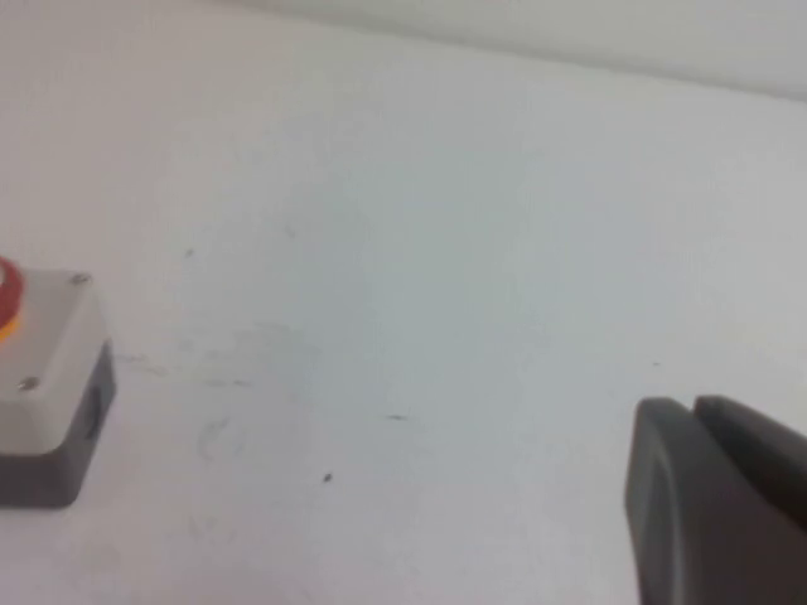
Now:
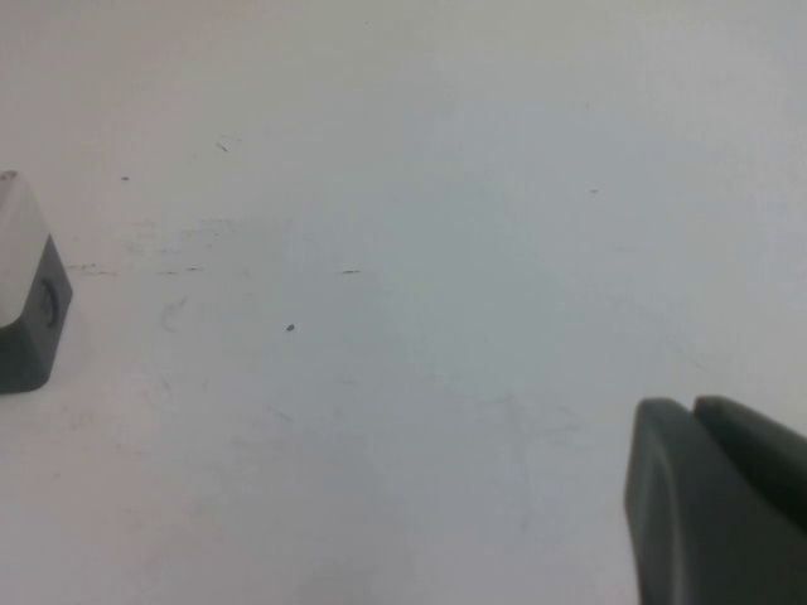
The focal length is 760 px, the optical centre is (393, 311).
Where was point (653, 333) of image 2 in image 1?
hidden
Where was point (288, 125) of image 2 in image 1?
[355, 222]
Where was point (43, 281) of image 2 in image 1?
[91, 390]
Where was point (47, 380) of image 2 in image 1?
[75, 497]
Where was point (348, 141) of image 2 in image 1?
[413, 254]
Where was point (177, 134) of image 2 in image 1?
[243, 212]
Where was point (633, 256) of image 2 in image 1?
hidden
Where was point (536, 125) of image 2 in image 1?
[606, 272]
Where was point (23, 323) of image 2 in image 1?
[64, 444]
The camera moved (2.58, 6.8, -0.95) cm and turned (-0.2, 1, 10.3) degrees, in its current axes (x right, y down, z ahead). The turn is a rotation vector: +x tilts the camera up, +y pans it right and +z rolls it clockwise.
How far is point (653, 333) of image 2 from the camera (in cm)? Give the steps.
Same point in image 1: hidden, so can't triangulate
Depth by eye: about 32.5 cm
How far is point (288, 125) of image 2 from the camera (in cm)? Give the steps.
Same point in image 1: (355, 222)
Lens distortion: small
Without the rotation = (355, 222) rotated by (0.2, -1, -10.3) degrees = (326, 229)
Disparity in y = 229 - 125 = 104 px
Pixels from centre = 229 - 311 = -82 px
Depth = (focal length * move down - pixels from centre * move ahead) / disparity = (760 * 6.8 - (-82) * (-0.95)) / 104 = (5168 - 77.9) / 104 = 5090.1 / 104 = 48.9 cm
